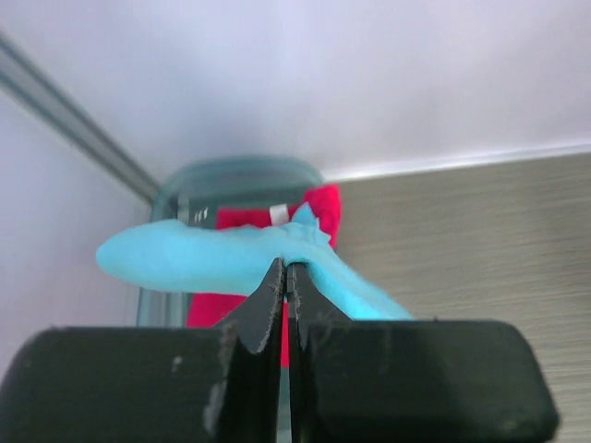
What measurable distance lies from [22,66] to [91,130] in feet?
0.319

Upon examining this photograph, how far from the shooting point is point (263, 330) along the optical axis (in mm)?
78

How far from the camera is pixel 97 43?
0.314 meters

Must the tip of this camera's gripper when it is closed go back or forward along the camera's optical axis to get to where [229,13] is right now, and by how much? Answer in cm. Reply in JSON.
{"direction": "forward", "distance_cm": 14.9}

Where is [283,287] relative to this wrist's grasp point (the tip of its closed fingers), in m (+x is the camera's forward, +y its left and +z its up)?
(-0.034, 0.001, -0.002)

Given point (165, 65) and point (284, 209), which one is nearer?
point (165, 65)

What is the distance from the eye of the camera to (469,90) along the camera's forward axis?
0.419 m

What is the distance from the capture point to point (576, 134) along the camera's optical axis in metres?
0.533

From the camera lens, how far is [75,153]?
40.1 cm

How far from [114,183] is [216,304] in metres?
0.213

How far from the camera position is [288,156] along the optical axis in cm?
52.6

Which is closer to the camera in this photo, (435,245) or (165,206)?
(435,245)

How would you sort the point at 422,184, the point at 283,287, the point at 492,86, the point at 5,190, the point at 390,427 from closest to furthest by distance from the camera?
the point at 390,427 < the point at 283,287 < the point at 5,190 < the point at 492,86 < the point at 422,184

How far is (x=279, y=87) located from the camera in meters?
0.387

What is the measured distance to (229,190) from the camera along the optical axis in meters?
0.570

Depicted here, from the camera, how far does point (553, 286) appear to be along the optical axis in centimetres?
49.8

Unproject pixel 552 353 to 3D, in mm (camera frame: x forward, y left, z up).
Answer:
(469, -336, -171)

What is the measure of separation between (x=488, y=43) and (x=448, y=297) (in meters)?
0.322

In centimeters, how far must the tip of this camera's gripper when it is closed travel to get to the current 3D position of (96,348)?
11.8

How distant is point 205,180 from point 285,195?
0.124m

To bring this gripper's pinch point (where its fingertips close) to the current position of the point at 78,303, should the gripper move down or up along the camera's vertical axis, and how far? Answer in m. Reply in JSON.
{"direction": "down", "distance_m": 0.066}

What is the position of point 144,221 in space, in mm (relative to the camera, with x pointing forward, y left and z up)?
(539, 227, 2)

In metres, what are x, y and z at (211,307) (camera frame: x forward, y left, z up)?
(0.513, 0.121, -0.119)

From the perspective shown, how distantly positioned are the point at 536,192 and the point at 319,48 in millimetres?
418

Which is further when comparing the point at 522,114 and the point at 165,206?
the point at 165,206

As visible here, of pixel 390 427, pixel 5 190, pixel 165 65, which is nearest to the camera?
pixel 390 427

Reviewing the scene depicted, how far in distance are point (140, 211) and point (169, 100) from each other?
20.5 centimetres
